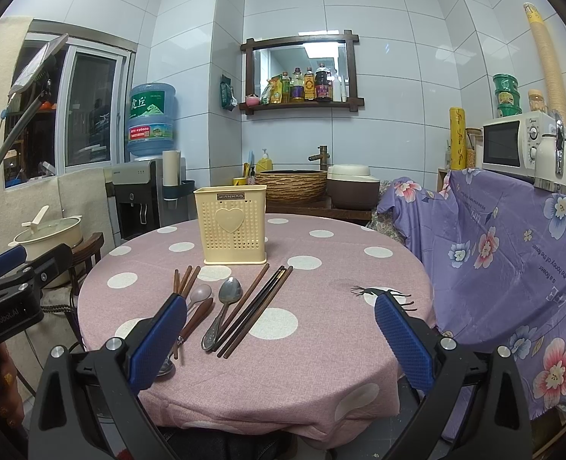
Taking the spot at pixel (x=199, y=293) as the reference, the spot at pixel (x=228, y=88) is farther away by 767 mm.
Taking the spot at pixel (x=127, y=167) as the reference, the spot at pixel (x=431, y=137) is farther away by 217 mm.
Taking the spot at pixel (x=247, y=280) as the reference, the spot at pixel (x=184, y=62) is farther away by 583 mm.
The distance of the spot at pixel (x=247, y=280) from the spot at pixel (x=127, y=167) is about 955 mm.
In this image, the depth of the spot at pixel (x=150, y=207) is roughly 973 mm.
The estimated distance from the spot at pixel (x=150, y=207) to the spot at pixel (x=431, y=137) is 1626 mm.
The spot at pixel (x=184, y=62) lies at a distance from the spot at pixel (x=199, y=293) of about 1311 mm.
